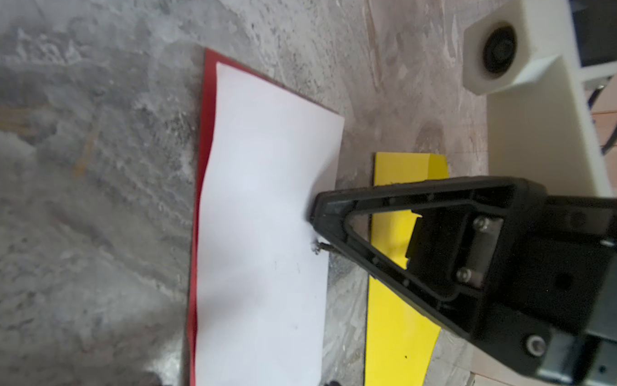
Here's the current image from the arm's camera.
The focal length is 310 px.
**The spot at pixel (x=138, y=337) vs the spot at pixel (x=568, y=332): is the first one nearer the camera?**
yes

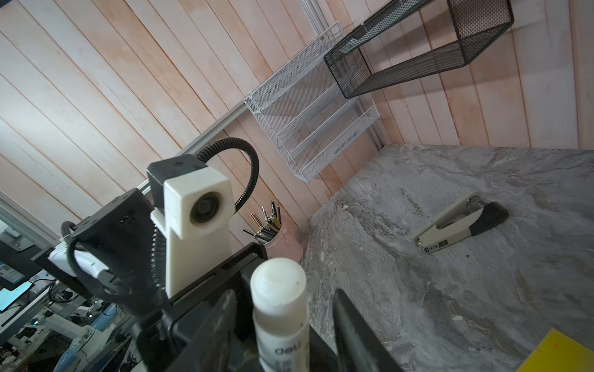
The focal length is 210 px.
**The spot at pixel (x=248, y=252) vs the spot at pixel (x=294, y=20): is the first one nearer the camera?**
yes

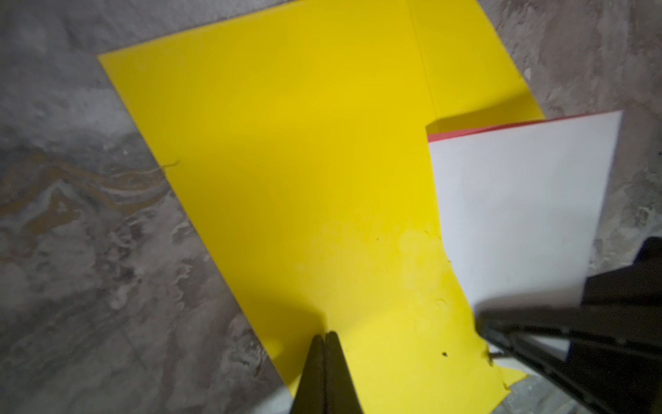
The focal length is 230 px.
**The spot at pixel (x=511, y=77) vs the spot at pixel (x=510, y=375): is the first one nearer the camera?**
yes

